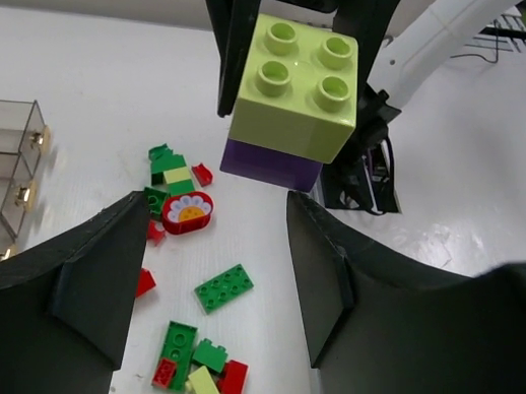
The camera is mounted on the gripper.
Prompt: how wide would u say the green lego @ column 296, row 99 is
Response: roughly 3.2 centimeters

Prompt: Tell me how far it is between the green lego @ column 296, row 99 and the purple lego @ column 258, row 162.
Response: About 2.8 centimeters.

